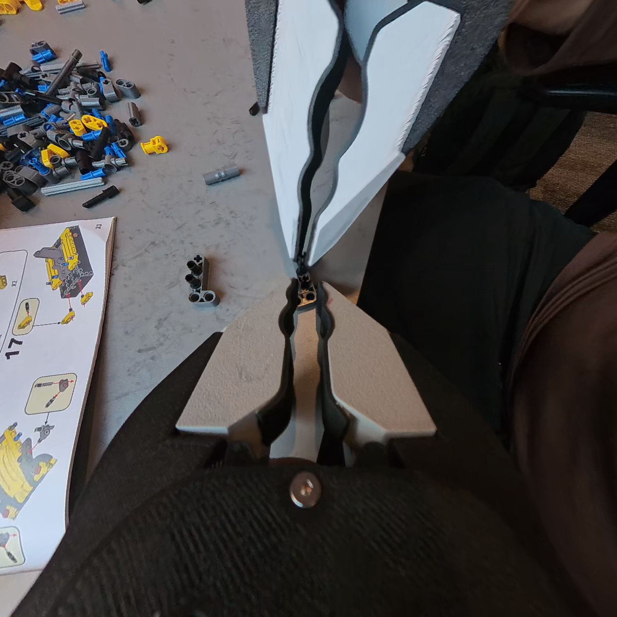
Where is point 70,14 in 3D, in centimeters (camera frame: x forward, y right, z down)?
(23.3, -21.5, -26.5)

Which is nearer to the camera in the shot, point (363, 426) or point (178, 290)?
point (363, 426)

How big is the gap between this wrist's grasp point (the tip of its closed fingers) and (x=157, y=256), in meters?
0.097

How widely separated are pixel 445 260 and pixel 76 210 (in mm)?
290

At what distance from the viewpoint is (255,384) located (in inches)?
2.98

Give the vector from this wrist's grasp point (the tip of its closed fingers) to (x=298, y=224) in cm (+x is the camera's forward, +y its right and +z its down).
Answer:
(-2.8, -0.5, -2.5)

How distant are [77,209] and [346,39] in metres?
0.188

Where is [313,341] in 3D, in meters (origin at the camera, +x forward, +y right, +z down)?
(0.146, 0.003, 0.018)

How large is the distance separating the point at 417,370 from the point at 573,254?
0.281 metres

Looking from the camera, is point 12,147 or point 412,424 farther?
point 12,147

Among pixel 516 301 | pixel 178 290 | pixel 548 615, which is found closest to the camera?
pixel 548 615

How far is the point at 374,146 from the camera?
0.103m

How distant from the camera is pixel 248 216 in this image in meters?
0.170

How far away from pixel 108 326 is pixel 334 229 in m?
0.139

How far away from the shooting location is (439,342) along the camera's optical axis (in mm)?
233

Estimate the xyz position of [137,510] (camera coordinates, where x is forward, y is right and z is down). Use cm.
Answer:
(4.7, -3.1, 3.7)

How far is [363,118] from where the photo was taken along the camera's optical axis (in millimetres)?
100

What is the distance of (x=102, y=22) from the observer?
0.752 ft

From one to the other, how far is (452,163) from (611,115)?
1.076 m

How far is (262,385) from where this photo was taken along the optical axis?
0.075m

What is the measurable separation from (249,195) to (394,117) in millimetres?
106

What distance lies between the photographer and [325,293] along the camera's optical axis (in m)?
0.119

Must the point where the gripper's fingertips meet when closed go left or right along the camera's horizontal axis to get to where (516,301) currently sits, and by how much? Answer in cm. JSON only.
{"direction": "right", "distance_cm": 19.3}

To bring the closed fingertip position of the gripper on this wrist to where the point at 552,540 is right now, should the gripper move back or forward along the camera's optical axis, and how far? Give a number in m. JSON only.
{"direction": "forward", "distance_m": 0.030}

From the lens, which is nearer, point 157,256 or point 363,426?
point 363,426

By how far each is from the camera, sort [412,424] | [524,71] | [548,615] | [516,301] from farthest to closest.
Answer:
[516,301] → [524,71] → [412,424] → [548,615]

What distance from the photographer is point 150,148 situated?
18.1 cm
